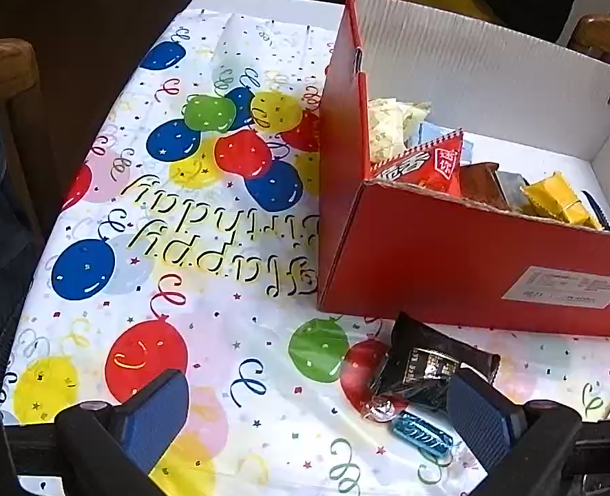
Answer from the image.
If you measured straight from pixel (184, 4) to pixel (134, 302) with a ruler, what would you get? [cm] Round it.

A straight line from pixel (184, 4) to pixel (134, 302) would be 205cm long.

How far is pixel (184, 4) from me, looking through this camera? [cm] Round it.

Looking through the camera, pixel (184, 4) is about 199cm away.

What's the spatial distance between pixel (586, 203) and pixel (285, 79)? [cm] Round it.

The distance from pixel (586, 203) to pixel (285, 79) is 29cm.

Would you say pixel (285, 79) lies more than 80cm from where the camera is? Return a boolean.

False

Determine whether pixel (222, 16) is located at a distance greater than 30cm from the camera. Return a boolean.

True

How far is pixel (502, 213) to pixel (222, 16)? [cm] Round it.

A straight line from pixel (502, 213) to pixel (222, 16) would be 40cm long.

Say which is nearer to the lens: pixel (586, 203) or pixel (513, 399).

Pixel (586, 203) and pixel (513, 399) differ in depth, and the closer of them is pixel (513, 399).

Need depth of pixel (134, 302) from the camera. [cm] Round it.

Along the camera's viewing axis, pixel (134, 302) is 29cm out.

